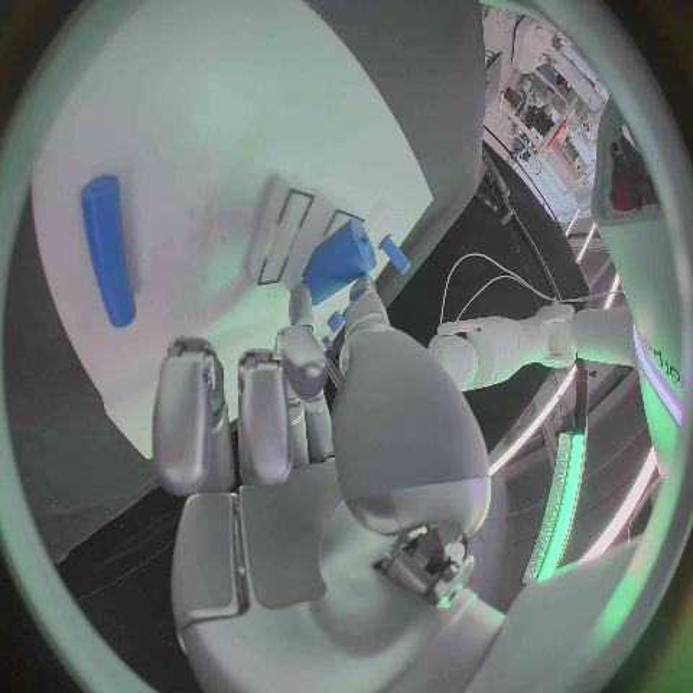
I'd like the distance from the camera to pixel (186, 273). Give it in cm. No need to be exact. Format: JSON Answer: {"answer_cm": 8}
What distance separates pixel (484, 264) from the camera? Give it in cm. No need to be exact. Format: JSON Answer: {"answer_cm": 56}
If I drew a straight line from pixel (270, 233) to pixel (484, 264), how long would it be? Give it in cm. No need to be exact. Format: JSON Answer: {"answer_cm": 73}
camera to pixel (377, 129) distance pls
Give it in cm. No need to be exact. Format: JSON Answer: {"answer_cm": 10}
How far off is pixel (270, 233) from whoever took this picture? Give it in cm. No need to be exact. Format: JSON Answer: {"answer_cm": 10}
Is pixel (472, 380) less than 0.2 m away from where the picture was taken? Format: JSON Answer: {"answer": false}
